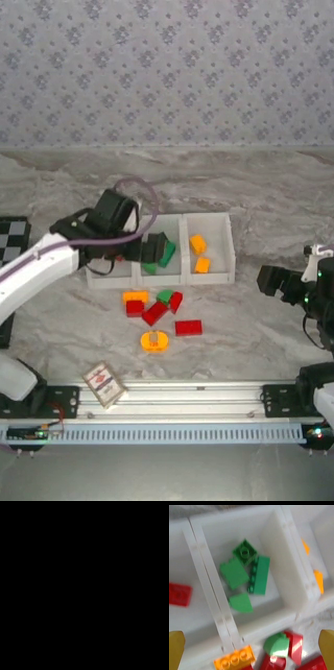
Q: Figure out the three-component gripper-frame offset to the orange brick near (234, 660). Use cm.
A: left 2.6 cm, down 12.7 cm and forward 7.6 cm
